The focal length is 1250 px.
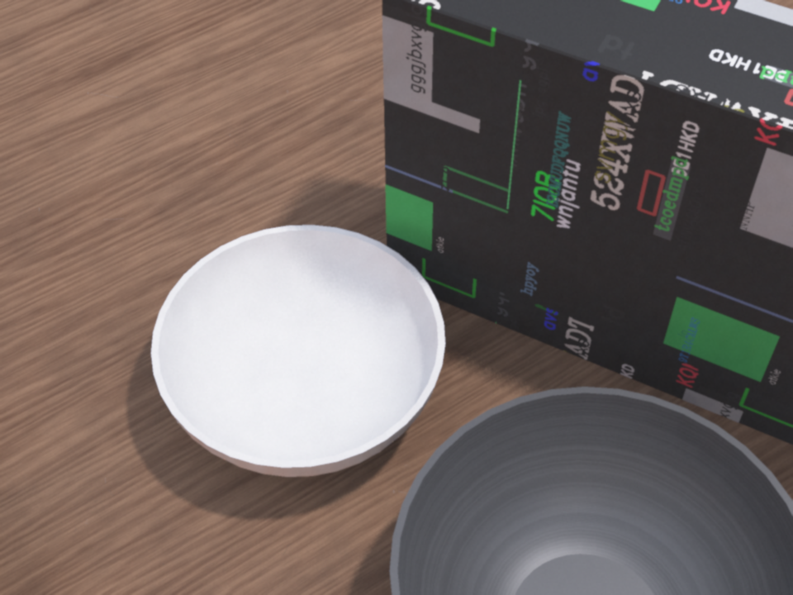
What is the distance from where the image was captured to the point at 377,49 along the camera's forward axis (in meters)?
0.731

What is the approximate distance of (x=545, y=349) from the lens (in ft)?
1.984

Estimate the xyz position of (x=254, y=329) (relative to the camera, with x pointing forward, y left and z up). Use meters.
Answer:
(0.605, 0.069, -0.015)

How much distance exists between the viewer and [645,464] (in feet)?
1.751

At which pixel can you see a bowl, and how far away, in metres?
(298,349), 0.601 metres

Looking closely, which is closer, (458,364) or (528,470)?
(528,470)

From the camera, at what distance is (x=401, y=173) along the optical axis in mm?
561

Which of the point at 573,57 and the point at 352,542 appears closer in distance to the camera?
the point at 573,57

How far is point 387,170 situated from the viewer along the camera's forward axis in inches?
22.21

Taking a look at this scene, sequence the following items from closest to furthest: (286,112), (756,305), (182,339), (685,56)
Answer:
1. (685,56)
2. (756,305)
3. (182,339)
4. (286,112)

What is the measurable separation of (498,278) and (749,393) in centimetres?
12.4

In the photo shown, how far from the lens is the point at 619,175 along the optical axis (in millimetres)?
496

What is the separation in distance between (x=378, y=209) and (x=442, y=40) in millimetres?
181

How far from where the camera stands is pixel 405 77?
51.2 centimetres

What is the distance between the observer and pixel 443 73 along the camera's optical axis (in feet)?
1.642

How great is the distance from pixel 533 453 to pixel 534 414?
2.1cm

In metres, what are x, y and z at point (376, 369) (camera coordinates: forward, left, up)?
(0.593, 0.010, -0.034)

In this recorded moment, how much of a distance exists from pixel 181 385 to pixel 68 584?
9.9 cm
